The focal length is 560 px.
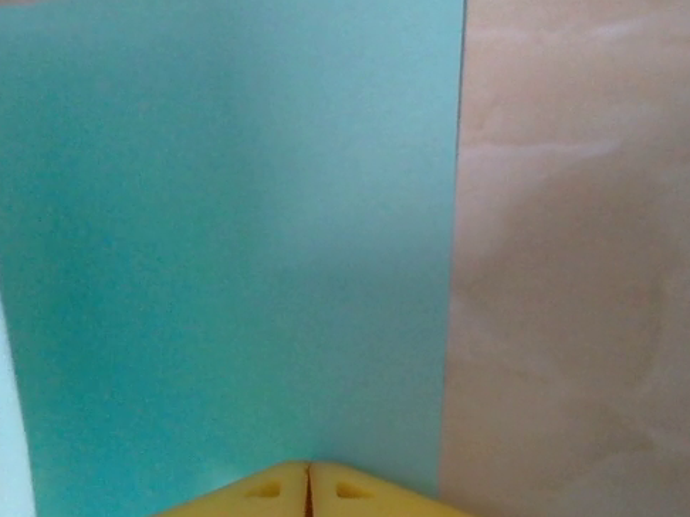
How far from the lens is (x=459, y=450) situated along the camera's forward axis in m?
0.078

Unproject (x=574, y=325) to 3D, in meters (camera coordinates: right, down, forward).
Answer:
(0.027, 0.008, 0.068)

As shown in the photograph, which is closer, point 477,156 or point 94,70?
point 477,156

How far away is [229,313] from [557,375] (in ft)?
0.174

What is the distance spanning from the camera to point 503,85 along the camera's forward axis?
6.9 cm

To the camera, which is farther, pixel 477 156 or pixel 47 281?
pixel 47 281

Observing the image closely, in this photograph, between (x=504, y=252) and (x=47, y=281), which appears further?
(x=47, y=281)

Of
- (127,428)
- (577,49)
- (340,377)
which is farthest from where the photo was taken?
(127,428)

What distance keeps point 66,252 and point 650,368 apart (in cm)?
10.9

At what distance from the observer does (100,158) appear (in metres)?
0.107

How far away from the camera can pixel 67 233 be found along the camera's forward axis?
115 mm

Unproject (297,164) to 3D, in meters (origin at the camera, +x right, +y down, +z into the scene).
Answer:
(-0.007, -0.014, 0.084)

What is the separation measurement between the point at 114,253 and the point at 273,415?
0.151 ft

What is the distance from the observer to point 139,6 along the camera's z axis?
96 millimetres

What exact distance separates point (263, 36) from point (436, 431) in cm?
6.3

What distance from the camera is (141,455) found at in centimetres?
11.4

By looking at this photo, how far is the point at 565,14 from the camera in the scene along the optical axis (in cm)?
6.4

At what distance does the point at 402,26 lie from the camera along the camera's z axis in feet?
0.242

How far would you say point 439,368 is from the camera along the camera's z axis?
7.8 centimetres

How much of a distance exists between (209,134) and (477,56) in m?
0.045

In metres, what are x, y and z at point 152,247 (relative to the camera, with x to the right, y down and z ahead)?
(-0.036, -0.002, 0.103)

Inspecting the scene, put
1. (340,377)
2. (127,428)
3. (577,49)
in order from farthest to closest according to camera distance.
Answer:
(127,428), (340,377), (577,49)
